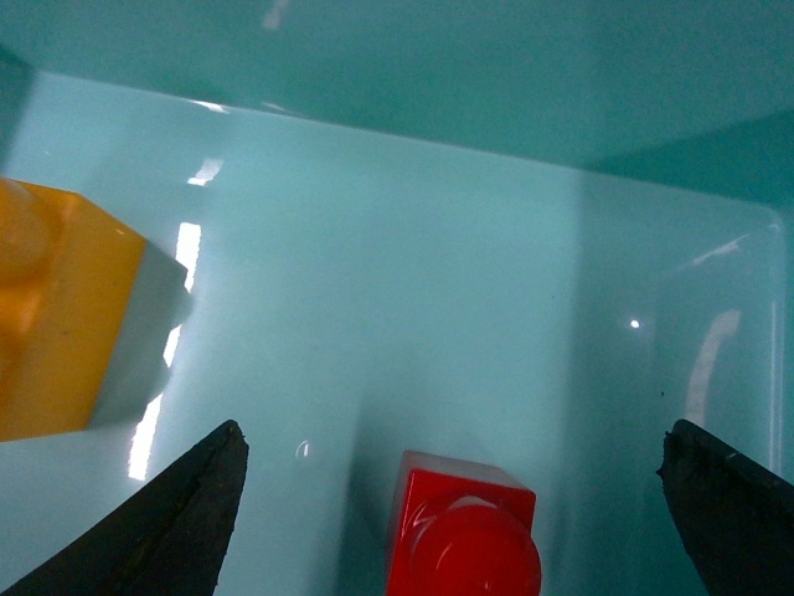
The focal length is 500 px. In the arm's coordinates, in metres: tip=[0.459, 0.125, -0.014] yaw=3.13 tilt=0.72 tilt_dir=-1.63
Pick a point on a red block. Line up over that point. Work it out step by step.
Red block: pixel (465, 534)
Going straight down, the gripper lands at: (426, 417)
Offset right in the image: about 0.004 m
Offset up in the image: about -0.022 m
Image right, in the arm's axes = (cos(yaw), sin(yaw)) = (cos(3.13), sin(3.13)) = (-1.000, 0.012)
Image up, in the arm's axes = (-sin(yaw), cos(yaw)) = (-0.012, -1.000)
Move = offset right * image right + offset up * image up = 0.004 * (-1.000, 0.012) + (-0.022) * (-0.012, -1.000) = (-0.004, 0.022) m
New position = tip + move = (0.459, 0.125) + (-0.004, 0.022) = (0.455, 0.147) m
Distance to move = sqrt((-0.004)^2 + 0.022^2) = 0.022 m
Lined up already (within 0.02 m)? 0.022 >= 0.02, so no
